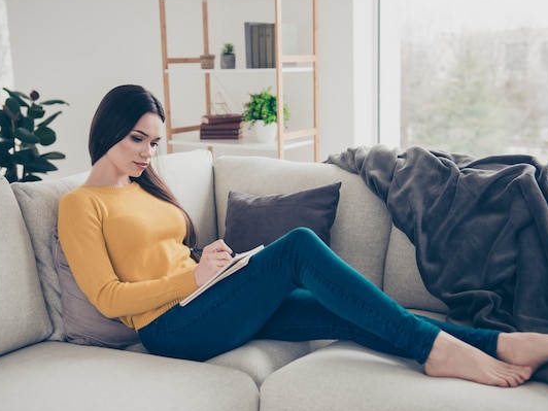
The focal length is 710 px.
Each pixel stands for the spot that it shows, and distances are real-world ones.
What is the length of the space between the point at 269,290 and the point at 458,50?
2.15 meters

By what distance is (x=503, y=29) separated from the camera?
3414 millimetres

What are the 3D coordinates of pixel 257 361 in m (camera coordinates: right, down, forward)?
(-0.05, 0.42, 1.89)

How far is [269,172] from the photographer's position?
2.60 meters

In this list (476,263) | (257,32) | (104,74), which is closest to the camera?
(476,263)

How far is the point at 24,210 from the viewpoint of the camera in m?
2.06

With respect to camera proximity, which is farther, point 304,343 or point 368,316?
point 304,343

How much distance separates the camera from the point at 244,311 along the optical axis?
1.90 metres

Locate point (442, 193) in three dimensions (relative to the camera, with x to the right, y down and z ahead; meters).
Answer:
(0.53, -0.04, 2.21)

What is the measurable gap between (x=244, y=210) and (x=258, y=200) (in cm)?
6

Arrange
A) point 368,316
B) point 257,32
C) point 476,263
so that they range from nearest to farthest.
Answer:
1. point 368,316
2. point 476,263
3. point 257,32

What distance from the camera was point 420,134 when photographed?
3.75 metres

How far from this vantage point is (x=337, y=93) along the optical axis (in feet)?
12.1

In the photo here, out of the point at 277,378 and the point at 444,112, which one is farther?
the point at 444,112

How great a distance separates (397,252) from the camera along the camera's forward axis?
89.8 inches

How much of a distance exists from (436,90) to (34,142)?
2.00m

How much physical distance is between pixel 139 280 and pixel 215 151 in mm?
2264

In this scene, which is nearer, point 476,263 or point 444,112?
point 476,263

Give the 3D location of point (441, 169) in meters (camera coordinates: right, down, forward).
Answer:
(0.54, -0.12, 2.27)

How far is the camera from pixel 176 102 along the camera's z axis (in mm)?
4275

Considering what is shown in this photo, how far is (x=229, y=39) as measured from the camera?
4046 mm

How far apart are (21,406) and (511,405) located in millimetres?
1103

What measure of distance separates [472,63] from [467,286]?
178 cm
